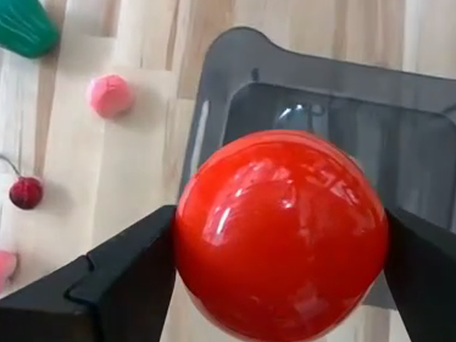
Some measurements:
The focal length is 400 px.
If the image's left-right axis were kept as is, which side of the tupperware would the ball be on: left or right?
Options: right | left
left
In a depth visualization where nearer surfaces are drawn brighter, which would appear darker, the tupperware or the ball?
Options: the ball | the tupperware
the tupperware
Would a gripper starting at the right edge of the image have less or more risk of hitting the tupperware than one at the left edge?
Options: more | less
more
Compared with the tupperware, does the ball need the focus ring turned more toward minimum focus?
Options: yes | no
yes
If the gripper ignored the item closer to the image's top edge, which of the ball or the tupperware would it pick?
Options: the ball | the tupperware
the ball
